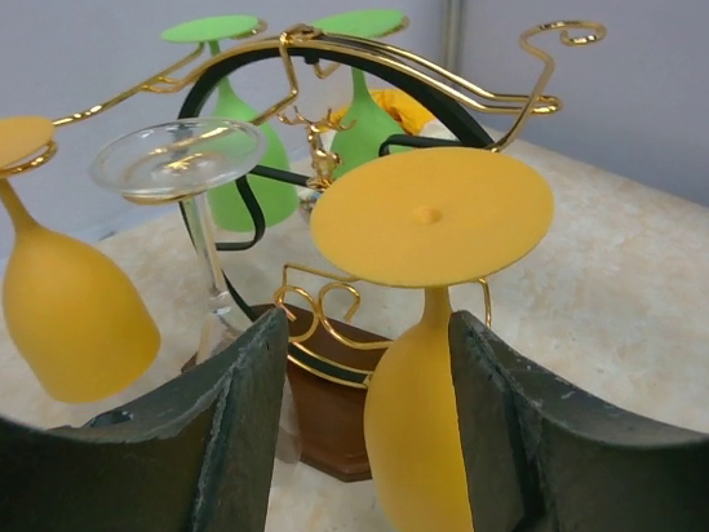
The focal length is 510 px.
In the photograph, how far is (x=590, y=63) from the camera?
28.92 inches

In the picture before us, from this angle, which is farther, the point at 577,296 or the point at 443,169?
the point at 577,296

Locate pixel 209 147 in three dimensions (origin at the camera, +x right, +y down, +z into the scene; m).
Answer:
(-0.059, -0.048, 0.205)

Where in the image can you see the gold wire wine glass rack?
(327, 419)

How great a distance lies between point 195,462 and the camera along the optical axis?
7.2 cm

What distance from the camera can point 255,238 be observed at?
1.222ft

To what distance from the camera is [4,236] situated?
1.930 feet

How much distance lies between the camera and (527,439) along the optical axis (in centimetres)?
7.4

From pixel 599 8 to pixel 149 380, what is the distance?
74.3cm

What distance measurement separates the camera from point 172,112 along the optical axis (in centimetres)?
64.9

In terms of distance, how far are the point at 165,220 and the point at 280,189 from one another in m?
0.28

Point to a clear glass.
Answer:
(180, 158)

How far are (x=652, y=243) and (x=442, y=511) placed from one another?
51.4cm

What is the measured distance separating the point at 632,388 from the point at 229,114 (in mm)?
414

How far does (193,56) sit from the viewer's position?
14.53 inches

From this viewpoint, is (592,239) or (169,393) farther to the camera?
(592,239)

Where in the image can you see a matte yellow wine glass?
(428, 225)

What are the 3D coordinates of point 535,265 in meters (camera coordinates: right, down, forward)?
(0.203, -0.001, 0.561)

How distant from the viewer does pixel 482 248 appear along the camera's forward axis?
0.457 ft

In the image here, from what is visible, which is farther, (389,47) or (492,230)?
(389,47)
